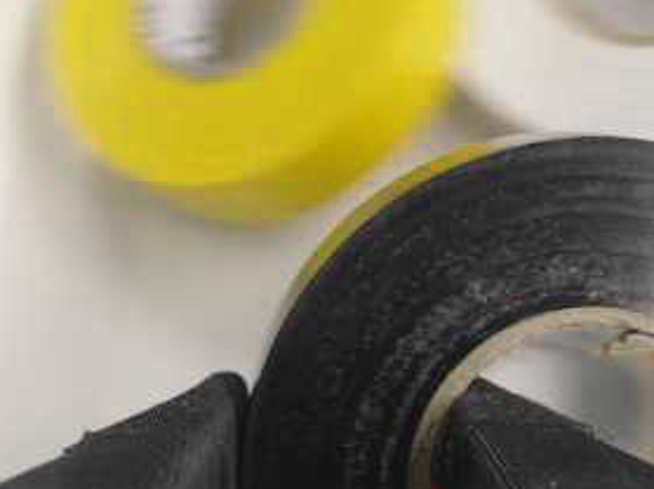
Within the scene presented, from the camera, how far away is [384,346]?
0.141 meters

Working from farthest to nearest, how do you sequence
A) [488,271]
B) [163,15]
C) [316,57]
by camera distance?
1. [163,15]
2. [316,57]
3. [488,271]

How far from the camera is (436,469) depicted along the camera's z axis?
14.1cm

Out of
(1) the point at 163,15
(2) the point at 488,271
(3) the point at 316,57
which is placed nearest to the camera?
(2) the point at 488,271

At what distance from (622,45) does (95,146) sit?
90 mm

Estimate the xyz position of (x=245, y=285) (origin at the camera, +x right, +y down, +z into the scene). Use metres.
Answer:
(-0.014, 0.007, 0.267)

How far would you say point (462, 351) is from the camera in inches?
5.52

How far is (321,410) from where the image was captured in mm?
142

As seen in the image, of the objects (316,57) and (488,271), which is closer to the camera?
(488,271)

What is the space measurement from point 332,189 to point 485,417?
120 mm

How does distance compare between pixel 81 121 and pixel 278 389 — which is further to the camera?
pixel 81 121

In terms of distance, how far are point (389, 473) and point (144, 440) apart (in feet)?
0.079

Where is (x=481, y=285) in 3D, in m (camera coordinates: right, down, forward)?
(0.014, 0.004, 0.140)

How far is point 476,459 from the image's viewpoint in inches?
5.19

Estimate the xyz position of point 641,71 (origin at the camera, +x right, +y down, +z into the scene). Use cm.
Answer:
(5.1, -2.8, 24.9)

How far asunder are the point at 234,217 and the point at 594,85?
65 mm

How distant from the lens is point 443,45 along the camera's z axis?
0.250 metres

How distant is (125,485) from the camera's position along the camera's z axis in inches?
4.76

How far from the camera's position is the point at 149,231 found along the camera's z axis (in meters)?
0.274

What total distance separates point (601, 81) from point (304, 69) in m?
0.049

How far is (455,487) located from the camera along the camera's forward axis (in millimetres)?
144
